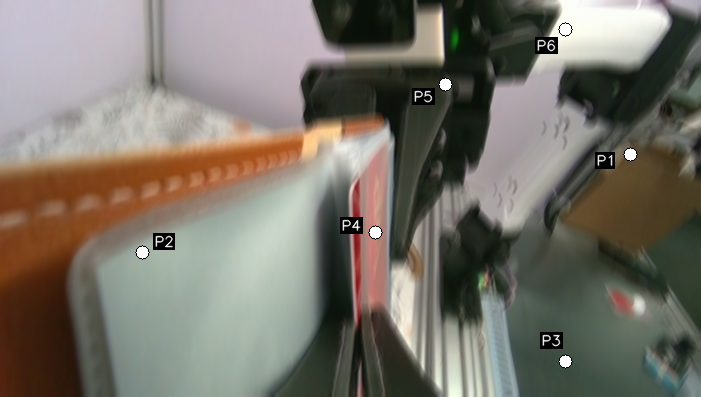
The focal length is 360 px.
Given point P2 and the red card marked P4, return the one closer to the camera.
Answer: point P2
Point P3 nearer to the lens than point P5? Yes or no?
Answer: no
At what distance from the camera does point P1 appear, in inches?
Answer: approximately 30 inches
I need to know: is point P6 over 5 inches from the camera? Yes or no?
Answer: yes
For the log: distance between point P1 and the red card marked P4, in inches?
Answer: approximately 35 inches
